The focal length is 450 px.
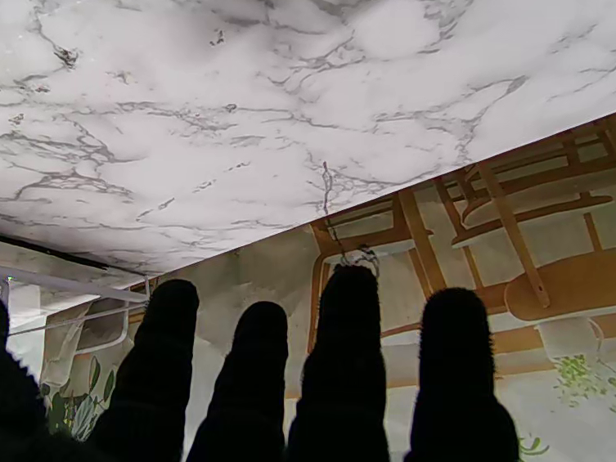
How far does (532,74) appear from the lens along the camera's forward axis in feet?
0.87

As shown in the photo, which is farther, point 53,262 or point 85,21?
point 53,262

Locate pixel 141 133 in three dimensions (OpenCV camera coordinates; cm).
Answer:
(-9.3, -5.5, 23.9)

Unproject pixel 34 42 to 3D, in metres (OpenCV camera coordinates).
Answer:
(-0.109, -0.076, 0.162)

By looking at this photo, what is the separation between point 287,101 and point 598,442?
42.4 centimetres

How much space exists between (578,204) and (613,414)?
0.690 feet

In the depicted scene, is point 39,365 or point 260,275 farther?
point 39,365

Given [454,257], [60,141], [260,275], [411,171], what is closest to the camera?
[60,141]

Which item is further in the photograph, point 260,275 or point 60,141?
point 260,275

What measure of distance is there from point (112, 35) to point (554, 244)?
1.649 ft

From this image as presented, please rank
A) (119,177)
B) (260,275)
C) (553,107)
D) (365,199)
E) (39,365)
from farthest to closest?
(39,365) > (260,275) > (365,199) > (553,107) > (119,177)

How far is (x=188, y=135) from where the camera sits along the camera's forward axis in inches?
9.82

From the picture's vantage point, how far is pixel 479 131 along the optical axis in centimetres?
31.9

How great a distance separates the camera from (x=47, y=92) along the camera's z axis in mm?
190

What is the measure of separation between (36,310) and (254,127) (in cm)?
50.5

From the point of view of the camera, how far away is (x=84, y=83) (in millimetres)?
190

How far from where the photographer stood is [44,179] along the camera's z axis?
26.2 centimetres

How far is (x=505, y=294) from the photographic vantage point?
20.98 inches

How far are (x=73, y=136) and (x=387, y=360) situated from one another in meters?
0.46

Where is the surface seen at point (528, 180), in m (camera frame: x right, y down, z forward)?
(0.250, -0.059, 0.573)

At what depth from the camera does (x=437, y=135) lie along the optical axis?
31.2cm

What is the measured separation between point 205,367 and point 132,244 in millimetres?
361

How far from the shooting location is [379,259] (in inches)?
24.39
